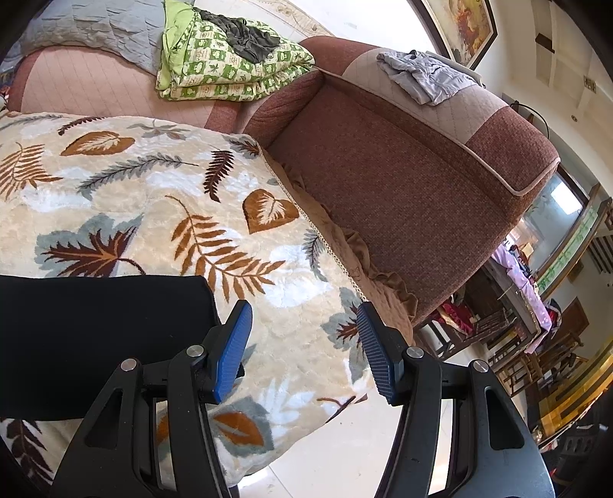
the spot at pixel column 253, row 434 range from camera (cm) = 16
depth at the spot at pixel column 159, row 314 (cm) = 16
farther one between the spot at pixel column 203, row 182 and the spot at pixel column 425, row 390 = spot at pixel column 203, row 182
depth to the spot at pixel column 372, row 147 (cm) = 53
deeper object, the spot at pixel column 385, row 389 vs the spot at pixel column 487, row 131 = spot at pixel column 487, row 131
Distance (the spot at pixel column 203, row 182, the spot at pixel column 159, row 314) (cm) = 29
